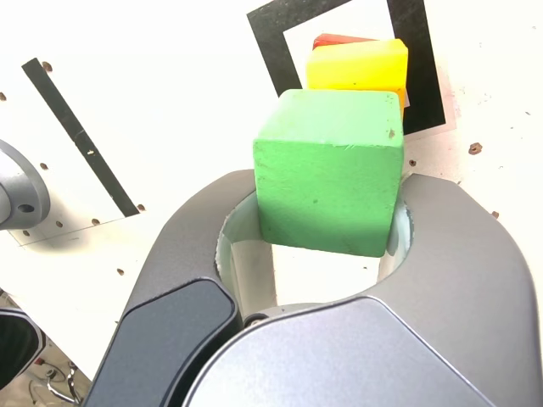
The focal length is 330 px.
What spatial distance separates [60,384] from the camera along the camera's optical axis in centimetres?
245.3

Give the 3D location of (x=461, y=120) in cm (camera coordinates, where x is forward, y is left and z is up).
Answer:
(20.7, -12.1, 5.2)

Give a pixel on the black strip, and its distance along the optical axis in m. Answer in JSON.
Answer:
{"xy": [81, 136], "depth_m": 0.287}

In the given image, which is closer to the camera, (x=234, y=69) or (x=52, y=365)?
(x=234, y=69)

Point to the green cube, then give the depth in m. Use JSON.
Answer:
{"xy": [327, 181], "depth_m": 0.091}

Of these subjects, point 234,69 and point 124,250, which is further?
point 124,250

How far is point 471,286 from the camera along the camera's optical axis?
0.063 m

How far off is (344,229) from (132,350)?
0.063 m

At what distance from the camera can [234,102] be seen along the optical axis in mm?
237

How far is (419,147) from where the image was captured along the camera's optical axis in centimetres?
22.2

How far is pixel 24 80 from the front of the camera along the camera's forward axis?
10.71 inches

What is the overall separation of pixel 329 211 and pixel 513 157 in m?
0.184

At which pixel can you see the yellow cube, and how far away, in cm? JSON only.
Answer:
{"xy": [356, 64], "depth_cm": 13.1}

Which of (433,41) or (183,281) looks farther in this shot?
(433,41)

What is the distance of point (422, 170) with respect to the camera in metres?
0.230

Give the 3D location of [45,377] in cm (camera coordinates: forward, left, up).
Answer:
(246.0, 167.6, -130.4)

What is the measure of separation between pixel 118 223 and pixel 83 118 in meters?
0.107

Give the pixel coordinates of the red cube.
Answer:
(339, 40)

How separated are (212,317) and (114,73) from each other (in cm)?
24.3

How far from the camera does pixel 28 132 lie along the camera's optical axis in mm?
300

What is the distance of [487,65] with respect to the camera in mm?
189
